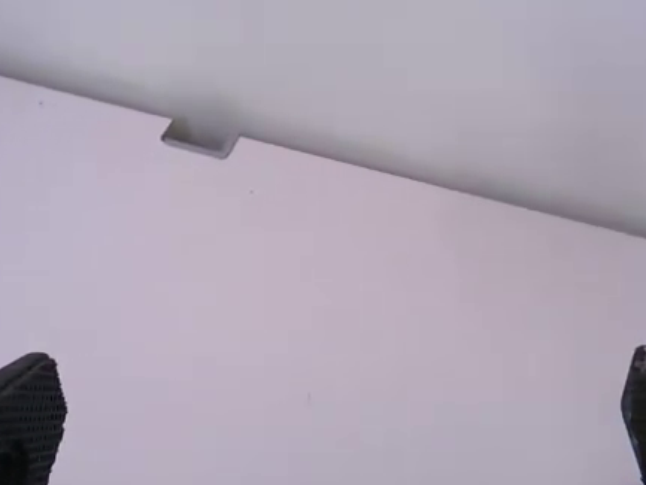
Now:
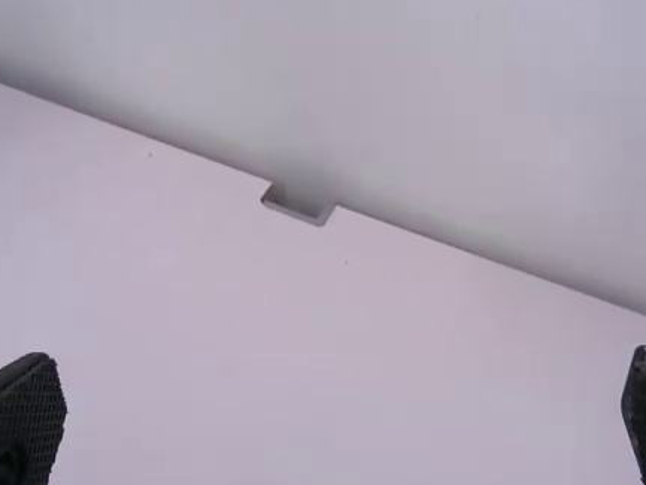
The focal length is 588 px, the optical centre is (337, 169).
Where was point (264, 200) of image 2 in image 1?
[164, 138]
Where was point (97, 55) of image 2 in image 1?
out of view
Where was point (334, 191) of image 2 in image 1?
[237, 122]
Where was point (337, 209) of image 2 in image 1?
[242, 140]
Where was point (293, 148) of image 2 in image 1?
[189, 82]
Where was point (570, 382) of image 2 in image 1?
[475, 282]
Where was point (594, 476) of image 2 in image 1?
[498, 366]
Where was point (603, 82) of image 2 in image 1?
out of view
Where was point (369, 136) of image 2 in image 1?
[262, 61]
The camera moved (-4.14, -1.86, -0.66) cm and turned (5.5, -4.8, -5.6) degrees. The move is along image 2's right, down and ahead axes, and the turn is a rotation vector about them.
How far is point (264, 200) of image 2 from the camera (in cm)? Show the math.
Match in image 1: (164, 138)
Lens distortion: small
Without the rotation = (164, 138) rotated by (-5.5, 4.8, 5.6) degrees = (218, 180)
Disparity in x = 218 − 264 = -46 px
Pixels from centre = 218 − 337 = -119 px
Depth = (focal length × move right − pixels from centre × move ahead) ÷ disparity = (588 × (-4.14) − (-119) × (-0.66)) ÷ (-46) = (-2434.32 − 78.54) ÷ (-46) = -2512.86 ÷ (-46) = 54.6 cm
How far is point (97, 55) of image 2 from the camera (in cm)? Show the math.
Match in image 1: out of view, so can't triangulate
Depth ≈ 58.9 cm
